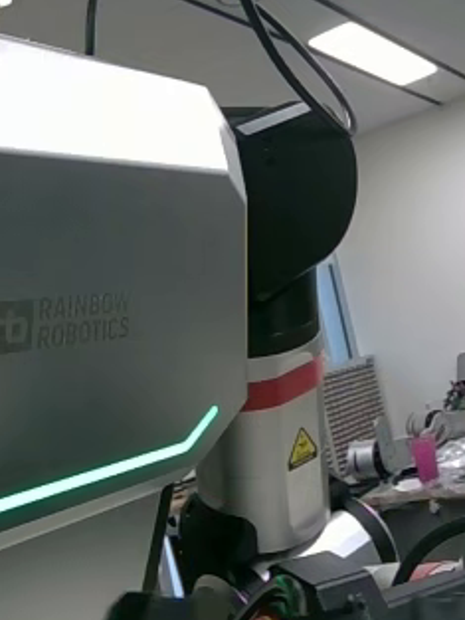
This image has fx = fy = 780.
The direct distance between the surface at (119, 506) and the surface at (299, 525) works out to 0.21 metres.
The direct distance between the surface at (188, 385) and the surface at (208, 66) works out to 4.15 metres.
The direct distance between the surface at (359, 22) and the surface at (291, 311) works out to 3.58 metres.
In camera coordinates, the surface at (434, 407) has a depth of 5.07 metres.
Seen from the camera, the surface at (299, 525) lies at a depth of 0.49 metres.
From where the picture was taken, the surface at (188, 385) is about 0.30 metres away.
From the camera, the surface at (359, 22) is more distant than the surface at (291, 311) by 3.23 metres.
The depth at the surface at (119, 506) is 0.30 metres.
